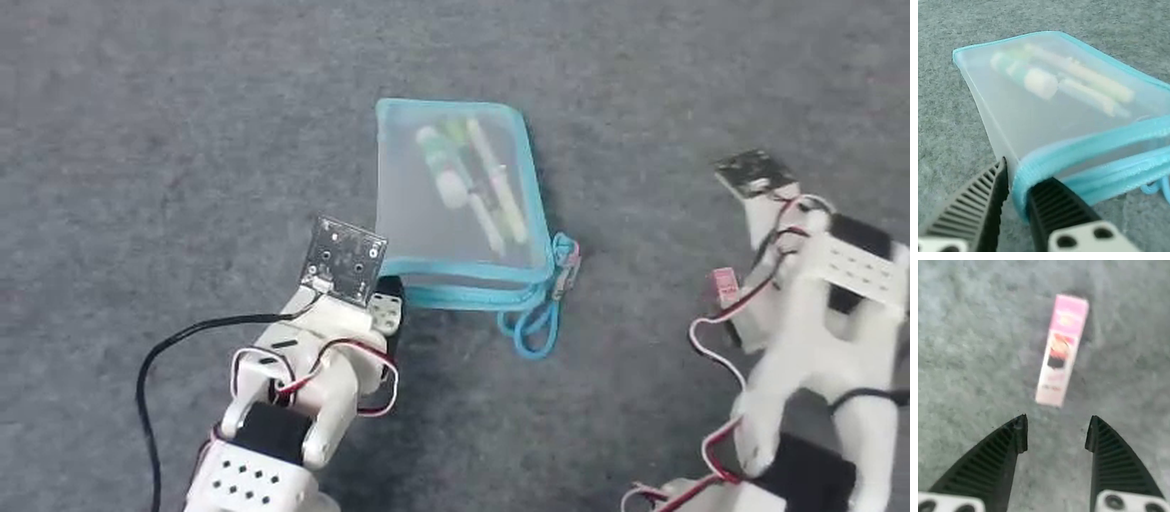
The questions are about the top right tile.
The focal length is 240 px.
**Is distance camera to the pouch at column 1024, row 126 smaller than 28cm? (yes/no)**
yes

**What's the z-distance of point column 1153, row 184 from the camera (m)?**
0.173

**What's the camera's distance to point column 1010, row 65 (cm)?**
22.1

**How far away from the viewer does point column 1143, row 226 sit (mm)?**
162

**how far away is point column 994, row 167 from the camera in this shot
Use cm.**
11.8

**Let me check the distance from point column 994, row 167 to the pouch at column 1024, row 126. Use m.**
0.063

